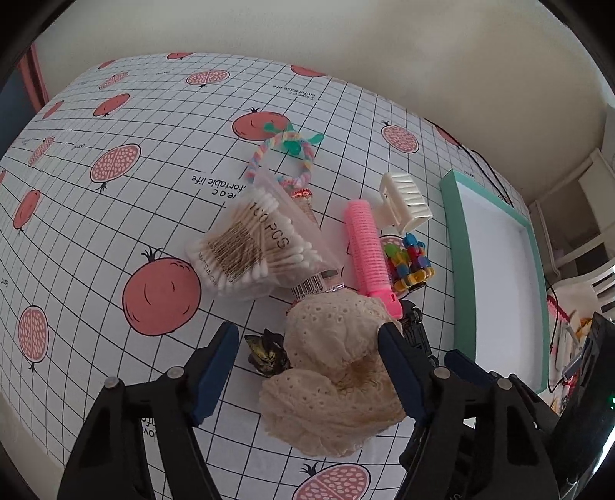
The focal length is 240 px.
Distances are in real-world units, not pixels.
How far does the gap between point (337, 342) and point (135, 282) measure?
162mm

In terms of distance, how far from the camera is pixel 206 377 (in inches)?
2.84

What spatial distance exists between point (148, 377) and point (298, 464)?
0.132 m

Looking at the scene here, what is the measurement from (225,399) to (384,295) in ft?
0.462

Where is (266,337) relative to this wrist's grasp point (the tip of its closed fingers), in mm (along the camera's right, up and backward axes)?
(-25, -11, -11)

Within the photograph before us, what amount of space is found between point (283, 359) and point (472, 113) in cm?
56.4

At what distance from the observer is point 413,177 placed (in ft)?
0.874

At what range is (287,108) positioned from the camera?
0.869 ft

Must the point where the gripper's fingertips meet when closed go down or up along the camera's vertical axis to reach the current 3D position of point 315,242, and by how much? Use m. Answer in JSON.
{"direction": "up", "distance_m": 0.048}

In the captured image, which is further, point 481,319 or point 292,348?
point 481,319

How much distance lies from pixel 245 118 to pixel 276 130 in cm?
5.8

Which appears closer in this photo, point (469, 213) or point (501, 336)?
point (501, 336)

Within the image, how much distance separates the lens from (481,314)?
21.5 cm

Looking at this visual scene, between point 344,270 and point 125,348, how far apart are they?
0.194m

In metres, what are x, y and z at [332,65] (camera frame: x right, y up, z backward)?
(0.054, 0.410, -0.355)

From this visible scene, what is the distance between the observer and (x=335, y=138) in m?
0.259

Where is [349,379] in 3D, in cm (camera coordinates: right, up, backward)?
(2.2, -5.8, -10.9)

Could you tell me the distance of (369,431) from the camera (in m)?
0.092

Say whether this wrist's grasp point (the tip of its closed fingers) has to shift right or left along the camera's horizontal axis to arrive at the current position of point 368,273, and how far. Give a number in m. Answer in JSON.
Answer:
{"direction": "right", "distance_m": 0.047}

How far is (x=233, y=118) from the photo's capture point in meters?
0.239

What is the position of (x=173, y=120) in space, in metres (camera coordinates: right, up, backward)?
(-0.167, 0.181, -0.222)

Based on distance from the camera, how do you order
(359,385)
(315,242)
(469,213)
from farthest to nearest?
1. (469,213)
2. (315,242)
3. (359,385)

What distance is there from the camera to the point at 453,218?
238 millimetres

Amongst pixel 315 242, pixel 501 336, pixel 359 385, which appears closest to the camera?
pixel 359 385

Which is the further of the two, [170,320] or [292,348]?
[170,320]

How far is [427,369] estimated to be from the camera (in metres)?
0.073

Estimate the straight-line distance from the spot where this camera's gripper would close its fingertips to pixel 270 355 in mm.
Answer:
30
